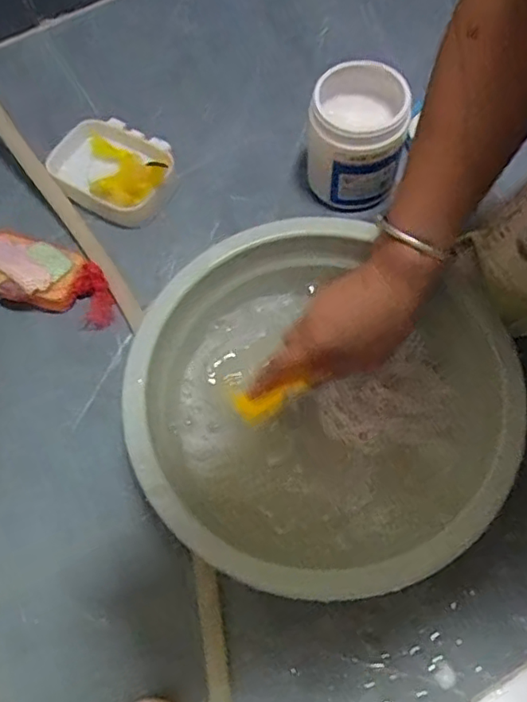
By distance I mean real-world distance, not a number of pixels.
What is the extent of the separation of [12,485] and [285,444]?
0.763 feet

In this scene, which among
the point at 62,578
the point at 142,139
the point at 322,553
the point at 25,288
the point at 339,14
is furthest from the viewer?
the point at 339,14

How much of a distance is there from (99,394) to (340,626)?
0.281 m

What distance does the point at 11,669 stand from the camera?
1.431 feet

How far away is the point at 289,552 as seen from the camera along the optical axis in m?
0.428

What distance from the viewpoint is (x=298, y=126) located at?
2.102 ft

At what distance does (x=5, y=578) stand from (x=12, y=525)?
0.041 meters

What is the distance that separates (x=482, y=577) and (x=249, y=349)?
0.854ft

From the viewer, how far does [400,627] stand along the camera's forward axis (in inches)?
17.47

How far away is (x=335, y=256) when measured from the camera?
1.641 feet

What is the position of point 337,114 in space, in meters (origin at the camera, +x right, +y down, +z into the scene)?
(0.070, -0.226, 0.568)

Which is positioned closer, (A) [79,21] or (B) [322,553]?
(B) [322,553]

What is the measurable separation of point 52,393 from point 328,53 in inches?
19.93

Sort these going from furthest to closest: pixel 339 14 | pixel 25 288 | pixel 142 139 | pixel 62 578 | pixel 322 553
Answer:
pixel 339 14 > pixel 142 139 > pixel 25 288 > pixel 62 578 > pixel 322 553

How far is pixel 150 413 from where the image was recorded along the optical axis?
0.434m

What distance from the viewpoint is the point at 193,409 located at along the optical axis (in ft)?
1.596

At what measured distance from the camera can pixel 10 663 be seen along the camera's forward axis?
0.438 meters

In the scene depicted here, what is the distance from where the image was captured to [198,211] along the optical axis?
24.08 inches

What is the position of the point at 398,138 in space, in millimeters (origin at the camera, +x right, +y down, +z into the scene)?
(118, -186, 522)

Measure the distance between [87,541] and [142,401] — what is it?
0.142 metres

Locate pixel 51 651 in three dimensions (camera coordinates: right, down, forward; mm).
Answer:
(-161, 228, 443)

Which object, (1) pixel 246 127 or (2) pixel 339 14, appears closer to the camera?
(1) pixel 246 127

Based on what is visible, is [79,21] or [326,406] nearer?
[326,406]
